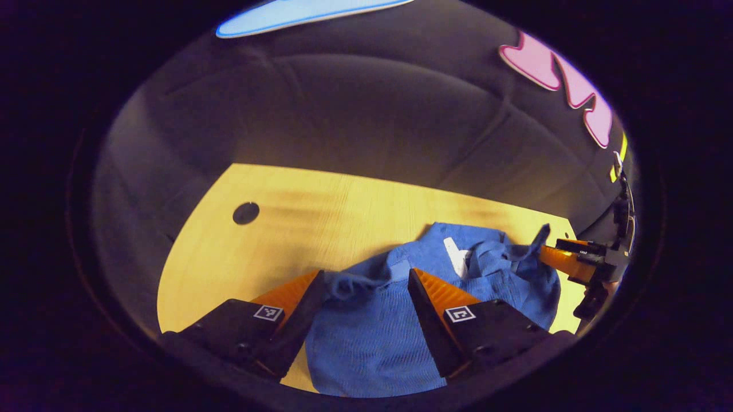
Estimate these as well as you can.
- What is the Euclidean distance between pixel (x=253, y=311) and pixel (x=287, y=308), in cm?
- 2.0cm
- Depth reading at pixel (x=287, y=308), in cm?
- 8.1cm
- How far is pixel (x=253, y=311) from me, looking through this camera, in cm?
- 6.7cm
